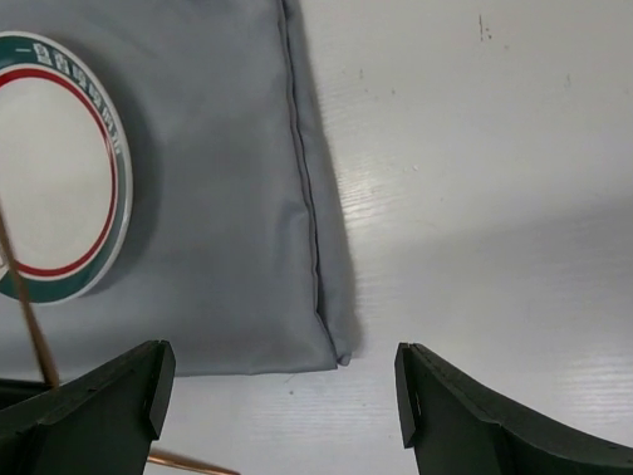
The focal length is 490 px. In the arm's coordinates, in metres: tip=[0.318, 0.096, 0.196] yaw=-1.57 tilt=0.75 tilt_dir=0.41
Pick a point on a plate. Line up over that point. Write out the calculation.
Plate: at (18, 89)
Where the gripper would land: (393, 269)
Gap right in the image ≈ -0.285 m
Gap up in the image ≈ 0.126 m
Image right, in the arm's axes = (cos(yaw), sin(yaw)) = (cos(-1.57), sin(-1.57)) = (0.001, -1.000)
Image up, in the arm's axes = (-sin(yaw), cos(yaw)) = (1.000, 0.001)
Move = gap right × image right + gap up × image up = -0.285 × (0.001, -1.000) + 0.126 × (1.000, 0.001) = (0.126, 0.285) m
Target = tip + move = (0.318, 0.096) + (0.126, 0.285) = (0.444, 0.381) m
Distance to move = √(0.126² + 0.285²) = 0.312 m
Lined up already (within 0.02 m)? 0.312 ≥ 0.02, so no
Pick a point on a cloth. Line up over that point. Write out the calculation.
Cloth: at (232, 269)
Where the gripper would land: (393, 269)
Gap right in the image ≈ -0.110 m
Gap up in the image ≈ -0.004 m
Image right, in the arm's axes = (cos(yaw), sin(yaw)) = (cos(-1.57), sin(-1.57)) = (0.001, -1.000)
Image up, in the arm's axes = (-sin(yaw), cos(yaw)) = (1.000, 0.001)
Move = gap right × image right + gap up × image up = -0.110 × (0.001, -1.000) + (-0.004) × (1.000, 0.001) = (-0.004, 0.110) m
Target = tip + move = (0.318, 0.096) + (-0.004, 0.110) = (0.314, 0.206) m
Distance to move = √((-0.004)² + 0.110²) = 0.110 m
Lined up already (within 0.02 m)? 0.110 ≥ 0.02, so no
